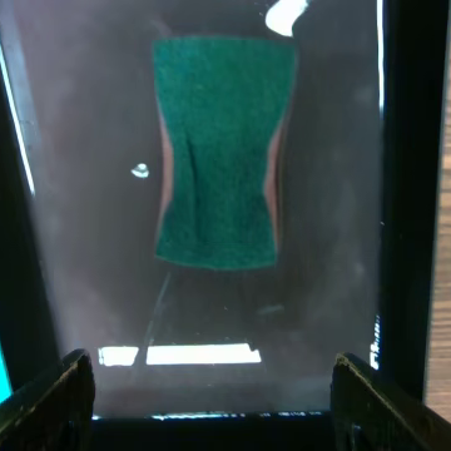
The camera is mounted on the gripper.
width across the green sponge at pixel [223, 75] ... 4.8 centimetres
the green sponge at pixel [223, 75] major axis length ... 9.2 centimetres
